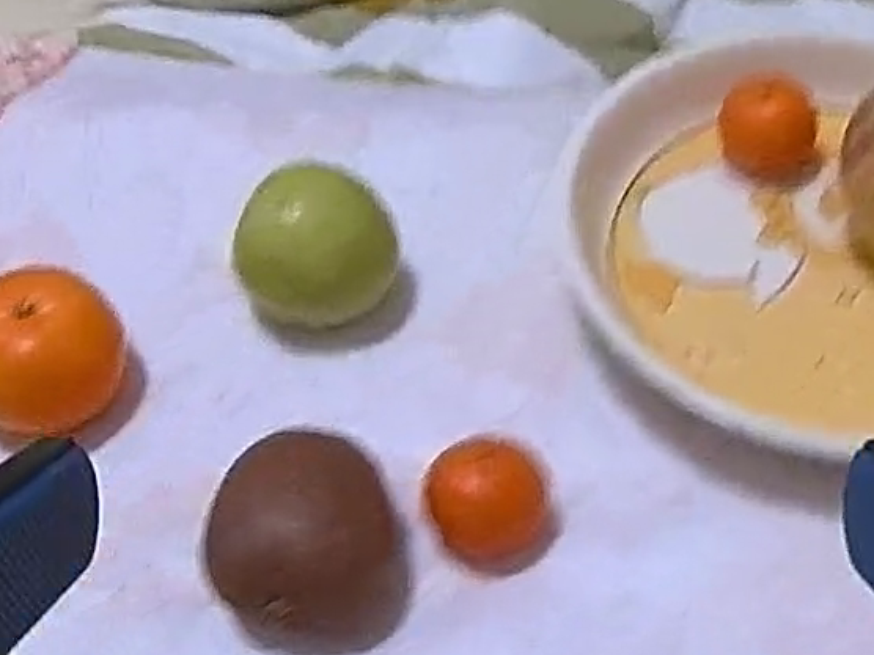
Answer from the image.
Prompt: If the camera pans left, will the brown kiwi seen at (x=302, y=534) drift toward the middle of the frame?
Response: yes

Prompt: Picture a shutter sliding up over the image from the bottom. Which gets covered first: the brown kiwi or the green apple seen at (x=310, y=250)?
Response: the brown kiwi

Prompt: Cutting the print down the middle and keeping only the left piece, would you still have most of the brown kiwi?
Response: yes

